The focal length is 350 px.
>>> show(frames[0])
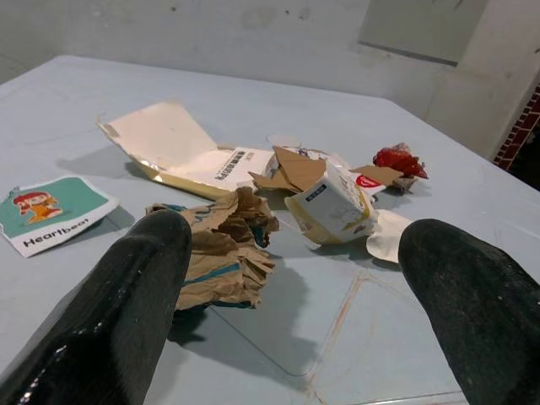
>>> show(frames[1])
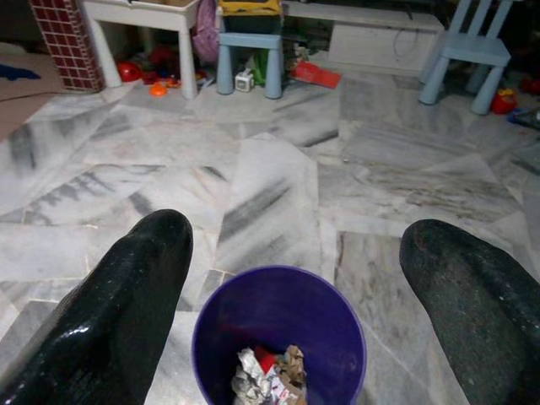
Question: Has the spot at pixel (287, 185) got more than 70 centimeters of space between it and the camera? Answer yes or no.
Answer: yes

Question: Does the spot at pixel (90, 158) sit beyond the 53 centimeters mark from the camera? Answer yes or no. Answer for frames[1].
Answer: yes

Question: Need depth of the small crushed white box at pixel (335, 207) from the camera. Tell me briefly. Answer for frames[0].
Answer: Its depth is about 24 centimeters.

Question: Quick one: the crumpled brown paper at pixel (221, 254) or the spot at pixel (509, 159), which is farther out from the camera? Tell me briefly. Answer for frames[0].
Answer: Looks like the spot at pixel (509, 159).

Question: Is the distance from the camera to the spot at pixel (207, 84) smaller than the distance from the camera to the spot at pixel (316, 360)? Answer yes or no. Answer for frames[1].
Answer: no

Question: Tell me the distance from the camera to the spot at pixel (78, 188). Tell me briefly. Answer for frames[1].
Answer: Somewhere near 118 centimeters.

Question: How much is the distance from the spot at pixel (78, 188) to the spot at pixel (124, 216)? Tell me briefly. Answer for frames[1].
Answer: That's roughly 23 centimeters.

